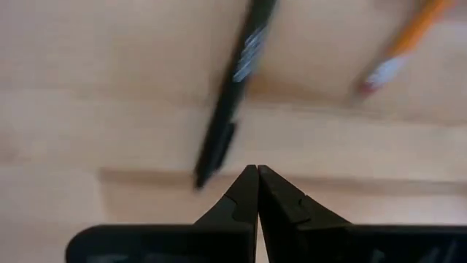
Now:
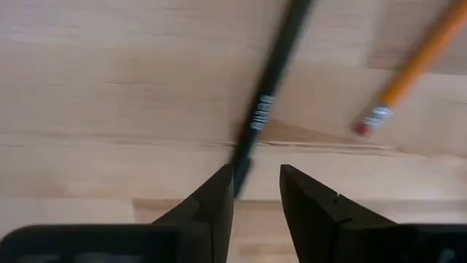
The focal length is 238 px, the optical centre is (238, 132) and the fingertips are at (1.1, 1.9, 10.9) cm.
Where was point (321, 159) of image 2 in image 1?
[314, 124]
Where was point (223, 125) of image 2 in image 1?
[201, 76]
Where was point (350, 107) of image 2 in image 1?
[352, 59]
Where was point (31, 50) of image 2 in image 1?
out of view
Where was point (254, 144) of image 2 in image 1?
[238, 104]
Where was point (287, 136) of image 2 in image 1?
[277, 94]
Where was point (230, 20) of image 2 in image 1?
out of view
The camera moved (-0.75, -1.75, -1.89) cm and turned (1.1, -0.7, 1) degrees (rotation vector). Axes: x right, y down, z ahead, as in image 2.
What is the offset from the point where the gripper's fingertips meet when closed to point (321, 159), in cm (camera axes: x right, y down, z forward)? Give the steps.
Match in image 1: (314, 124)
Lens distortion: small
With the camera's turn undone = (314, 124) rotated by (-1.1, 0.7, -1) degrees = (317, 127)
Shift in y = 127 - 159 = -32 px
Pixels from centre = 127 - 132 = -5 px
Depth = (focal length · move down - pixels from centre · move ahead) / shift = (238 · (-1.75) - (-5) · (-1.89)) / (-32) = (-416.5 - 9.45) / (-32) = -425.95 / (-32) = 13.3 cm
Right of the camera = (x - centre x) · depth / focal length = (321 - 238) · 13.3 / 238 = 4.6 cm
Down from the camera = (y - centre y) · depth / focal length = (159 - 132) · 13.3 / 238 = 1.5 cm
Offset = (right, down, depth) - fingertips = (4.6, 1.5, 13.3) - (1.1, 1.9, 10.9) = (3.5, -0.4, 2.4) cm
Between the fingers? no
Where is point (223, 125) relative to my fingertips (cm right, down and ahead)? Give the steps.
Match in image 1: (201, 76)
Lens distortion: small
With the camera's turn undone = (201, 76) rotated by (-1.1, 0.7, -1) degrees = (203, 82)
Shift in y = 82 - 125 = -43 px
Pixels from centre = 82 - 132 = -50 px
Depth = (focal length · move down - pixels from centre · move ahead) / shift = (238 · (-1.75) - (-50) · (-1.89)) / (-43) = (-416.5 - 94.5) / (-43) = -511 / (-43) = 11.9 cm
Right of the camera = (x - centre x) · depth / focal length = (223 - 238) · 11.9 / 238 = -0.8 cm
Down from the camera = (y - centre y) · depth / focal length = (125 - 132) · 11.9 / 238 = -0.3 cm
Offset = (right, down, depth) - fingertips = (-0.8, -0.3, 11.9) - (1.1, 1.9, 10.9) = (-1.9, -2.2, 1.0) cm
Between the fingers? no
